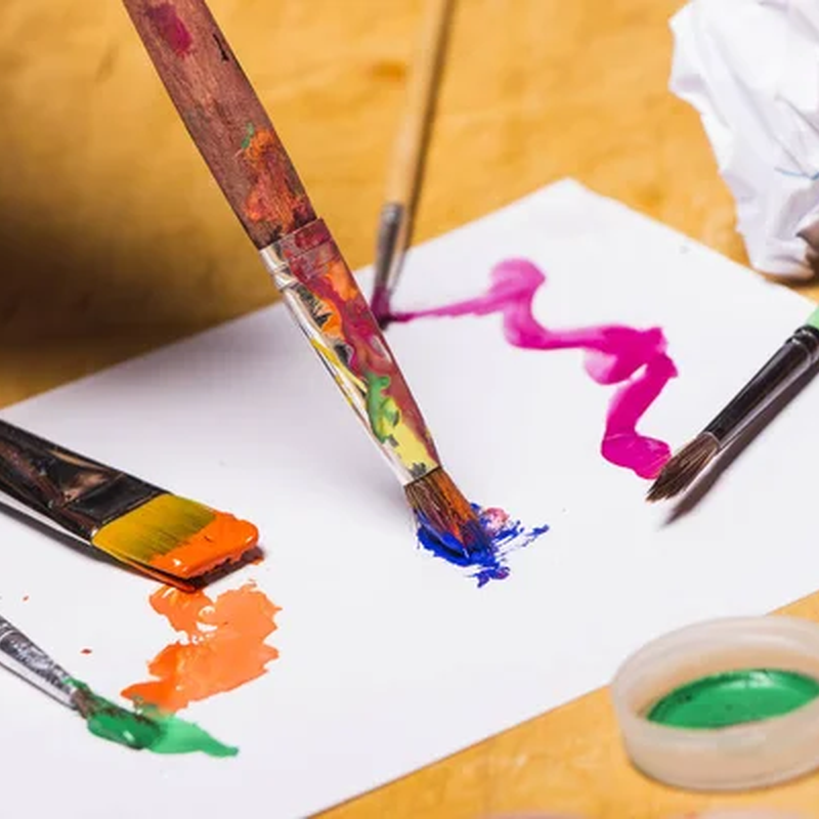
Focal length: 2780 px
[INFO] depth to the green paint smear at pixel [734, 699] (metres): 0.40
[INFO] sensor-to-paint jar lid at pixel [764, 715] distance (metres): 0.39
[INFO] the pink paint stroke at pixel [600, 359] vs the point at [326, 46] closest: pink paint stroke at pixel [600, 359]
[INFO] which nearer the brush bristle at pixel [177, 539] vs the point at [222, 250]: brush bristle at pixel [177, 539]
